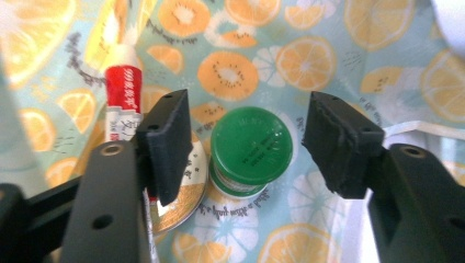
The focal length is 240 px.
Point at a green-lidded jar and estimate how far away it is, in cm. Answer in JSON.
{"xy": [249, 157], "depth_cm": 11.2}
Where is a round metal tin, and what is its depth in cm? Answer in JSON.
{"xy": [181, 206], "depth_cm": 12.9}
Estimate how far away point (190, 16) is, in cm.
21.0
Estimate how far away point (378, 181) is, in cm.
7.7
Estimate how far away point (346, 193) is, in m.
0.086
